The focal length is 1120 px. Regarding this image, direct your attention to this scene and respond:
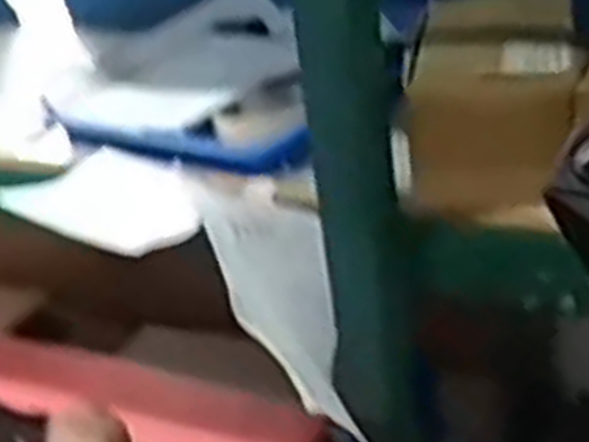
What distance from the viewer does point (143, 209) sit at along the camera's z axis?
78.3 cm

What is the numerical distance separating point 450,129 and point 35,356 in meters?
0.711

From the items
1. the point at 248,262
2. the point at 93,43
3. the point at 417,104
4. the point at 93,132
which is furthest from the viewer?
the point at 93,43

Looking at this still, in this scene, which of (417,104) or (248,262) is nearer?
(417,104)

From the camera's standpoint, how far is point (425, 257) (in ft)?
2.531

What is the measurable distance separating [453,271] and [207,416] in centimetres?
57.5

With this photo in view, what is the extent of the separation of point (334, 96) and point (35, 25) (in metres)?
0.605

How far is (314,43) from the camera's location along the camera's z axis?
2.230 ft

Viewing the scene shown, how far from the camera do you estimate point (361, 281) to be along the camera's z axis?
2.593 feet

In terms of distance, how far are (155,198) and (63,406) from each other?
0.429m

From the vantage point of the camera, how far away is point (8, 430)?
1.133 meters

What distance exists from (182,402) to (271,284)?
50.8cm

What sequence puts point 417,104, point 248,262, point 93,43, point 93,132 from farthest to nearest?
1. point 93,43
2. point 93,132
3. point 248,262
4. point 417,104

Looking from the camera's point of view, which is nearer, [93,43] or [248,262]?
[248,262]

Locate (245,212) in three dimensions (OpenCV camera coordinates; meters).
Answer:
(-0.035, -0.006, 0.804)

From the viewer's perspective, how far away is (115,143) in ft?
2.867

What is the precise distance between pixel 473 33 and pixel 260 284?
22.9cm

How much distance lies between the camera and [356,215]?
76.0 cm

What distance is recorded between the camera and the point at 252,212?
0.803 metres

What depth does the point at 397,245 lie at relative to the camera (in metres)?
0.769

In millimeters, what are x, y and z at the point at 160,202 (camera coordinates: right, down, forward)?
(-96, -13, 801)

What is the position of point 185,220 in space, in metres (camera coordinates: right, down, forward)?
(-0.076, 0.000, 0.777)
